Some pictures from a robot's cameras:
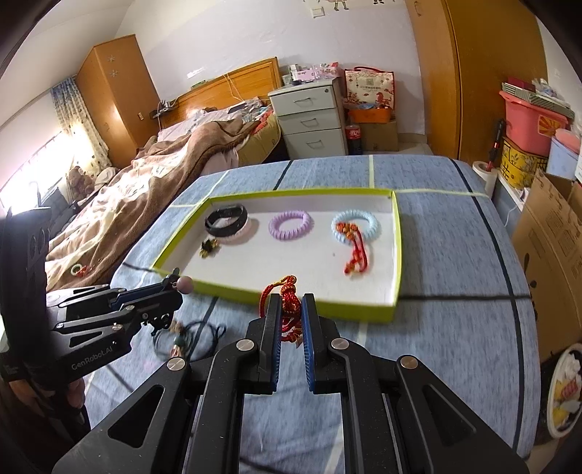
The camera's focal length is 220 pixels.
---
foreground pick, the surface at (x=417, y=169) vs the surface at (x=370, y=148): the surface at (x=417, y=169)
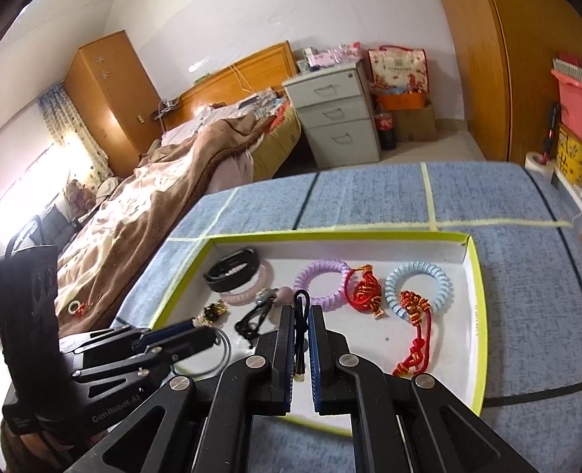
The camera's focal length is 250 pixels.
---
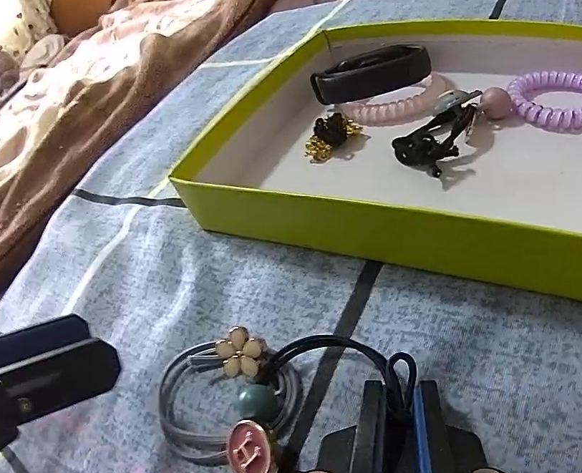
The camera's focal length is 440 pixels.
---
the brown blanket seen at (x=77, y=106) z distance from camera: 67.2 cm
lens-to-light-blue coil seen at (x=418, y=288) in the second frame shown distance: 17.2 cm
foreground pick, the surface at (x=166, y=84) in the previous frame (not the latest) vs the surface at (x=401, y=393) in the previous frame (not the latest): the surface at (x=401, y=393) in the previous frame (not the latest)
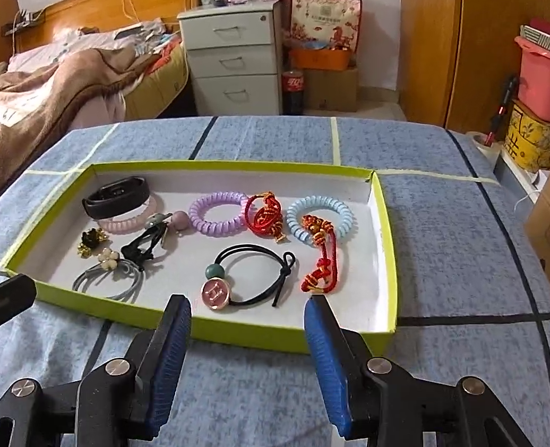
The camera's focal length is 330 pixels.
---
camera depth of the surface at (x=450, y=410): 6.5 cm
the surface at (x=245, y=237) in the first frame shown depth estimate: 28.7 cm
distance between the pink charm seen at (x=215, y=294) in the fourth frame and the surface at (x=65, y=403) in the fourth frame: 14.1 cm
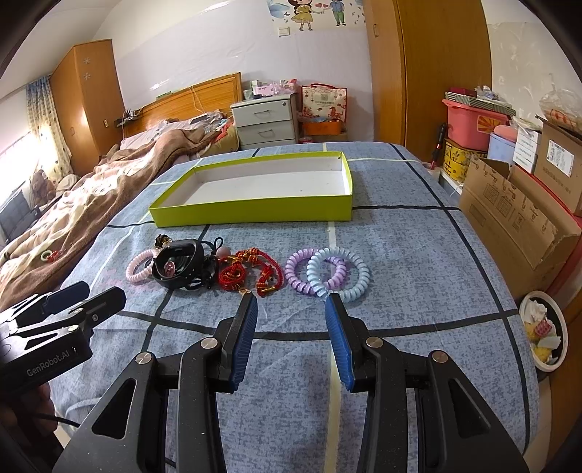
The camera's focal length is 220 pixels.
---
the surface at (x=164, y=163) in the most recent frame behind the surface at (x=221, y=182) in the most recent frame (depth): 38.5 cm
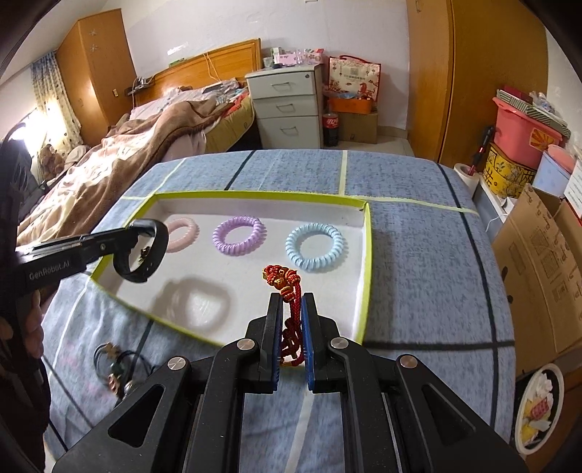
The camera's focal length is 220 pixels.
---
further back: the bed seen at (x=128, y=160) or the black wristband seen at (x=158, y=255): the bed
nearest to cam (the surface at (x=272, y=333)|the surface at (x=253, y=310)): the surface at (x=272, y=333)
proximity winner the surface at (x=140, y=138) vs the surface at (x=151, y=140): the surface at (x=151, y=140)
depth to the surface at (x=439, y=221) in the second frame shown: 21.1 cm
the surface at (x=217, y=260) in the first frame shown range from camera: 27.1 cm
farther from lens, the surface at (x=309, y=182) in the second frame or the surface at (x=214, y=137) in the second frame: the surface at (x=214, y=137) in the second frame
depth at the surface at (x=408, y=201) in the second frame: 24.6 cm
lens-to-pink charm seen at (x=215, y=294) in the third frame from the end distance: 20.2 cm
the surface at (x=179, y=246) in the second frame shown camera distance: 37.2 cm
